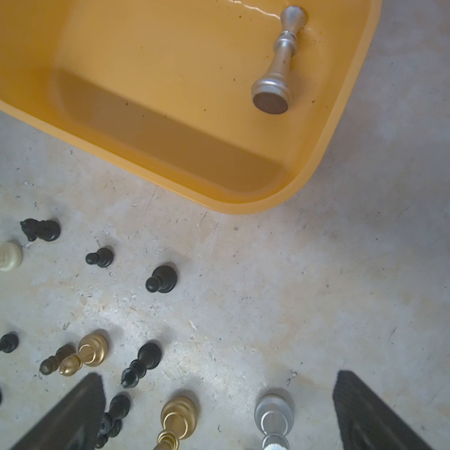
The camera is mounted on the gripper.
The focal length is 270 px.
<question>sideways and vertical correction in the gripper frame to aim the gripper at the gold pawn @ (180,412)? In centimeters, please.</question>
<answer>The gripper should go 3.2 centimeters to the left and 13.2 centimeters down.</answer>
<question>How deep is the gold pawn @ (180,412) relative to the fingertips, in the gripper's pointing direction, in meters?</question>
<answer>Looks like 0.063 meters.</answer>
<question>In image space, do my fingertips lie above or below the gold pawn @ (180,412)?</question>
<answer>The fingertips appear above the gold pawn @ (180,412) in the picture.</answer>
